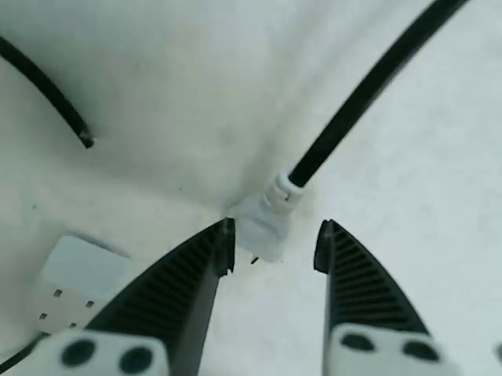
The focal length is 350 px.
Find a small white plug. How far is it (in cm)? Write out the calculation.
Location: (262, 215)
Opposite edges: (238, 204), (289, 221)
Size in the image = √((289 - 238)² + (221 - 204)²) = 54 px
True size ≈ 2.0 cm
Depth = focal length × true size / size in the image = 350 × 2.0 / 54 = 13.0 cm
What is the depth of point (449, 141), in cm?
11.0
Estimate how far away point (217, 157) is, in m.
0.115
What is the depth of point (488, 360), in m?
0.199
